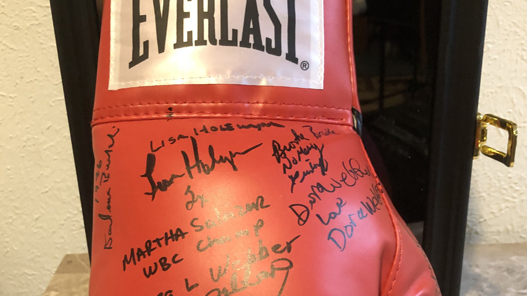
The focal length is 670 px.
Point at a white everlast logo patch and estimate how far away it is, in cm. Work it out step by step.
Position in the image: (216, 24)
Opposite edges: (111, 24), (321, 24)
Apparent span = 321 - 111 = 210 px
Physical span: about 9.7 cm
Depth = focal length * physical span / apparent span = 670 * 9.7 / 210 = 30.9 cm
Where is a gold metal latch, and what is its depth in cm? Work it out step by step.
Position in the image: (484, 138)
Opposite edges: (480, 113), (512, 166)
Apparent span = sqrt((512 - 480)^2 + (166 - 113)^2) = 62 px
Physical span: about 3.6 cm
Depth = focal length * physical span / apparent span = 670 * 3.6 / 62 = 38.9 cm
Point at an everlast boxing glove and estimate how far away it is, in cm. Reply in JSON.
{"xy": [242, 252], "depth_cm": 27.9}
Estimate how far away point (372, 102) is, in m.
0.392
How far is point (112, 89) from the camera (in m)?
0.319
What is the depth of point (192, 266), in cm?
28.1
